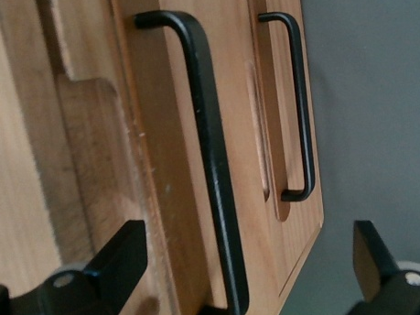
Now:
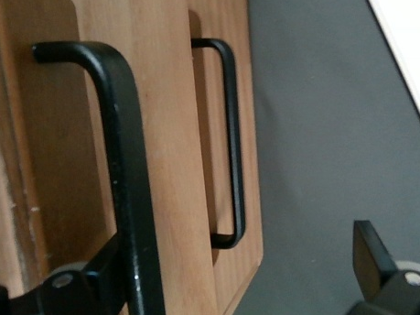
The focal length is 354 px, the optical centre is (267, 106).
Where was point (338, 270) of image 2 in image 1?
[397, 230]
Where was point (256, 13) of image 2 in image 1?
out of view
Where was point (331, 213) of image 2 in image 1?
[388, 176]
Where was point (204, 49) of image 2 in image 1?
[269, 23]
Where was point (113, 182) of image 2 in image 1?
moved
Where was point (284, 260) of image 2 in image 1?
[344, 223]
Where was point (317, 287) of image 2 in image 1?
hidden
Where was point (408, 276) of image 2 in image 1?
on the gripper
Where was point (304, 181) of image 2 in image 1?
[360, 147]
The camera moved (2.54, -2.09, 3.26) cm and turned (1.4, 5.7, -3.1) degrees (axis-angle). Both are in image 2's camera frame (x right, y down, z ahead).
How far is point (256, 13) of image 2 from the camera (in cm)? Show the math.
In image 1: out of view, so can't triangulate
Estimated depth ≈ 38.2 cm
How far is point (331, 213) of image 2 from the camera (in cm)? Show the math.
In image 1: (388, 176)
Lens distortion: small
Without the rotation = (388, 176) rotated by (-1.4, -5.7, 3.1) degrees = (346, 188)
Shift in y = 188 - 213 = -25 px
Pixels from centre = 188 - 106 = 82 px
Depth = (focal length × move down - pixels from centre × move ahead) / shift = (354 × (-2.09) - 82 × 3.26) / (-25) = (-739.86 - 267.32) / (-25) = -1007.18 / (-25) = 40.3 cm
